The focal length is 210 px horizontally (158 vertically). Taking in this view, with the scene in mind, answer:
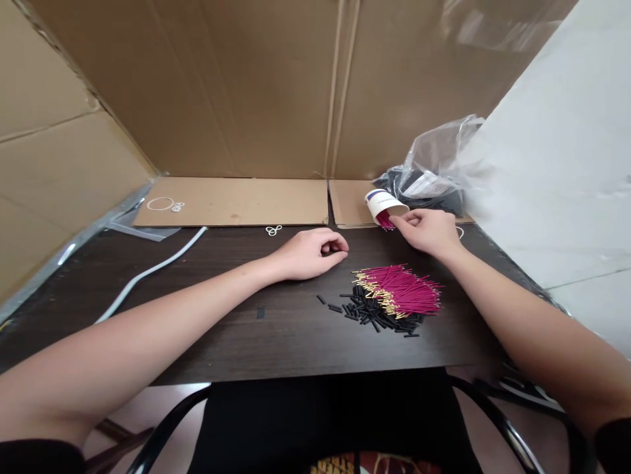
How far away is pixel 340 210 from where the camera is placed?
0.469 metres

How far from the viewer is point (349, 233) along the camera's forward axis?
42.9 centimetres

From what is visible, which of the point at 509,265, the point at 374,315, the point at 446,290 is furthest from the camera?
the point at 509,265

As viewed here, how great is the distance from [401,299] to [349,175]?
40.5cm

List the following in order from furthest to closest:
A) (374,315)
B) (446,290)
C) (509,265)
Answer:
(509,265)
(446,290)
(374,315)

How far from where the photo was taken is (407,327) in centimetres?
28.0

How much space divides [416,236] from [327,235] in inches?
6.10

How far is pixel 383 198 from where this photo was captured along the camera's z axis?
16.26 inches

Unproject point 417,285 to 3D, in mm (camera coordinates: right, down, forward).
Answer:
(165, 105, 324)

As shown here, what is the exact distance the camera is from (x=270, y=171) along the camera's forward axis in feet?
1.672

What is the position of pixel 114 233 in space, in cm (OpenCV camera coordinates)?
(-36.0, -0.8, 41.0)

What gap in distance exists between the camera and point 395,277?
338mm

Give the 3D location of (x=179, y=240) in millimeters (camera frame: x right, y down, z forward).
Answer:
(-242, 9, 398)

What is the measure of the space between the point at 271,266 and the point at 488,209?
474 mm

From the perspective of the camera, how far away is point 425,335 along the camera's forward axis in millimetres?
276

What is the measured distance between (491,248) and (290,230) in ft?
1.396

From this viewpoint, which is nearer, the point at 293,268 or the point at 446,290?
the point at 293,268

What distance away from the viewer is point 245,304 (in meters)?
0.312

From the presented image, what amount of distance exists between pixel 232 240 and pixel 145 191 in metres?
0.264

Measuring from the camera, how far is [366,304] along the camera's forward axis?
0.998ft

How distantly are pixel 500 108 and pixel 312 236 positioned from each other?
468 mm

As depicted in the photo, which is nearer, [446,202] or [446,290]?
[446,290]

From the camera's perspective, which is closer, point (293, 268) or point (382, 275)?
point (293, 268)
